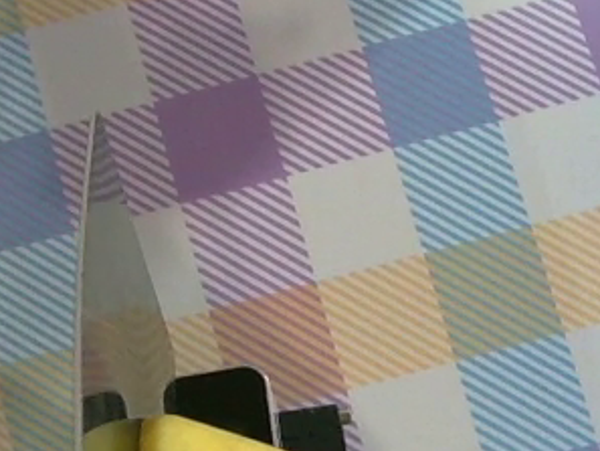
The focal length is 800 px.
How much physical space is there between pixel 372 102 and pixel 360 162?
0.171 feet

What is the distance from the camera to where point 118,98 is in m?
0.649

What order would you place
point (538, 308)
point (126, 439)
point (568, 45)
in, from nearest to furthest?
1. point (126, 439)
2. point (538, 308)
3. point (568, 45)

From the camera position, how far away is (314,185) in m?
0.656

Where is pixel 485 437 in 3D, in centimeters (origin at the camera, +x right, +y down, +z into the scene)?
(14.2, 16.5, 63.5)

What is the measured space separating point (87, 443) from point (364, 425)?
1.831 feet

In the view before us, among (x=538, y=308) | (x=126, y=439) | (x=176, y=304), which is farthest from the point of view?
(x=538, y=308)

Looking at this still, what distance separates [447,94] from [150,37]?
248mm

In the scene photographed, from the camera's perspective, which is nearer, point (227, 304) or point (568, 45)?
point (227, 304)

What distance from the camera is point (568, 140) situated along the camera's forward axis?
27.16 inches

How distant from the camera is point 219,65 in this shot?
66.6 cm

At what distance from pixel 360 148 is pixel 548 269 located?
0.176 m

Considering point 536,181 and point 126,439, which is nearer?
point 126,439

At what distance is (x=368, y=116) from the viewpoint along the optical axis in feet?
2.208

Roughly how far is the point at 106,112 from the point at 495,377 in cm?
37.6

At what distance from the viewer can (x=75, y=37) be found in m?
0.655

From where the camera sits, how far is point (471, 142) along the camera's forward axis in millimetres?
679

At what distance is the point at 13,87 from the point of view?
2.098 feet

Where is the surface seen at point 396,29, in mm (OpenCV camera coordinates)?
(77, -160, 690)

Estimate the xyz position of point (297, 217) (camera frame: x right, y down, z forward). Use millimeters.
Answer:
(-3, -6, 649)

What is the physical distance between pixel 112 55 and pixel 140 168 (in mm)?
100

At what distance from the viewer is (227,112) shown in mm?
659

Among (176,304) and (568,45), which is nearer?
(176,304)
